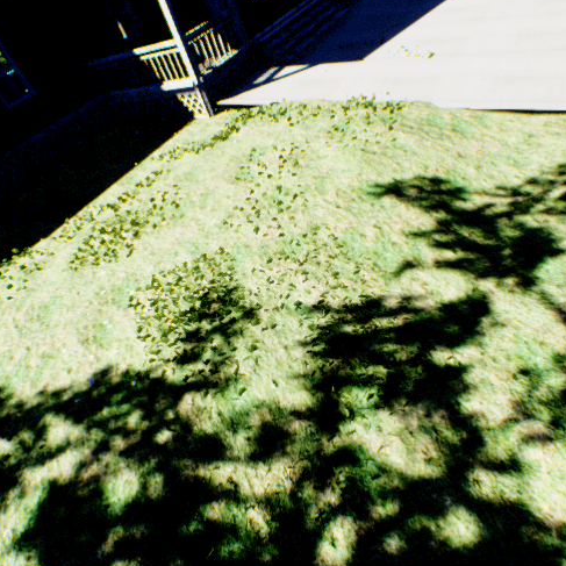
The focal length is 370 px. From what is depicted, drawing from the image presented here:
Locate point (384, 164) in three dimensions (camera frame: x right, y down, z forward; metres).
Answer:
(1.75, -2.04, 6.63)

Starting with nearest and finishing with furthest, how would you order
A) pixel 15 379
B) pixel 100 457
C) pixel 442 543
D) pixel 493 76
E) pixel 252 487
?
pixel 442 543, pixel 252 487, pixel 100 457, pixel 15 379, pixel 493 76

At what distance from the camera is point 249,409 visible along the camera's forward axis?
4.17 metres

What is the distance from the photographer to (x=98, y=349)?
17.2 feet

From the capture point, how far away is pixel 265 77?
38.8ft

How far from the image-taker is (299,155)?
7.48m

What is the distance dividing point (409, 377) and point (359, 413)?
715mm

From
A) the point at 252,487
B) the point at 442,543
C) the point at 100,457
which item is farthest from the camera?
the point at 100,457

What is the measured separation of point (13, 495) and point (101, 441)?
1078 millimetres

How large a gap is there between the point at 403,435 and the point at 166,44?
11.3 metres

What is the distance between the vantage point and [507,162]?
6725 mm

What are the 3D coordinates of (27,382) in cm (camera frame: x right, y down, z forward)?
(-364, 143, 512)

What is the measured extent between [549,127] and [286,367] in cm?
680

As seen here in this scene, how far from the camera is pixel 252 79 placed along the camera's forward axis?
11934mm

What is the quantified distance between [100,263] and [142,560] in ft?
16.1

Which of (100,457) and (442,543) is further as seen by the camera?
(100,457)

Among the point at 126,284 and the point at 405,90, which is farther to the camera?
the point at 405,90

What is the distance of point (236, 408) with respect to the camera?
13.7 ft

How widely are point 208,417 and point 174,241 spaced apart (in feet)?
11.5

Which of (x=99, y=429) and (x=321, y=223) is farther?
(x=321, y=223)

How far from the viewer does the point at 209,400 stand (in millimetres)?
4248

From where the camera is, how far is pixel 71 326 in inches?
226

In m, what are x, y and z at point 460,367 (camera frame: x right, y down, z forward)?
(2.02, 0.98, 4.27)
